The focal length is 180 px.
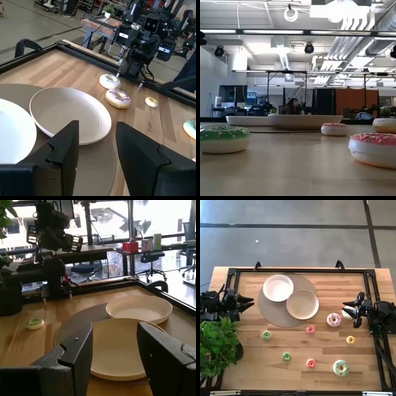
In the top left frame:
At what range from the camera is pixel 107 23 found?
2092mm

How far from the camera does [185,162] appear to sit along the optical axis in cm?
6.2

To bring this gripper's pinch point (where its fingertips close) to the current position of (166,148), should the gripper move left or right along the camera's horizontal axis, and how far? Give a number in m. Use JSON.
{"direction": "right", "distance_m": 0.026}

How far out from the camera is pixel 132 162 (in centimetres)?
8.2

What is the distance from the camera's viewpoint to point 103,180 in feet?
1.09

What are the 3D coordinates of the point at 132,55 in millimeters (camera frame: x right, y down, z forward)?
(140, -176, 750)

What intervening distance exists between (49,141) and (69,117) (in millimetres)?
376

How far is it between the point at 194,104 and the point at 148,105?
258 millimetres

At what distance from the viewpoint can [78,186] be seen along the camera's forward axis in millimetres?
305

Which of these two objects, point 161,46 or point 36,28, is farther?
point 36,28

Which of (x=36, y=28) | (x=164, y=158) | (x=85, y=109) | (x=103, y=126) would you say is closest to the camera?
(x=164, y=158)

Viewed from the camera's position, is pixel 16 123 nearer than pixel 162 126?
Yes

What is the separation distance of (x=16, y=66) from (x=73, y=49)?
0.35 metres

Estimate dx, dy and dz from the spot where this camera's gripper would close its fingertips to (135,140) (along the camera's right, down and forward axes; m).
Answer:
(0.015, -0.001, -0.030)

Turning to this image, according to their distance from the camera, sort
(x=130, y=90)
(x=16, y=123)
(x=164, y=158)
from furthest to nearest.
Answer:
(x=130, y=90), (x=16, y=123), (x=164, y=158)

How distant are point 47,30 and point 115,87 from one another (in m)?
4.22

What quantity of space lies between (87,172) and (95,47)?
87.91 inches

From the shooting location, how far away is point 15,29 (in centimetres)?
366.0

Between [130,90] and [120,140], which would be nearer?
[120,140]

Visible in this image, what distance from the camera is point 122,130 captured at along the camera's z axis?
9.3cm

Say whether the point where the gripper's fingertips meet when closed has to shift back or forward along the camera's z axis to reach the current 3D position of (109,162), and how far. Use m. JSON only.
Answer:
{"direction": "forward", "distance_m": 0.266}

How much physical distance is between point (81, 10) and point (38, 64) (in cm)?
591.6

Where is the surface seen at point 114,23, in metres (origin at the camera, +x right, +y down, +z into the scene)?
(0.205, -0.945, 2.256)

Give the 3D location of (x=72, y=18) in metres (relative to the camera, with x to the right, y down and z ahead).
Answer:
(-0.831, -2.586, 5.694)

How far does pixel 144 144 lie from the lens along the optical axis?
0.250ft

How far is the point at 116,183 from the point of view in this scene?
0.34 metres

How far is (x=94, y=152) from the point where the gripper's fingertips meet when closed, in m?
0.29
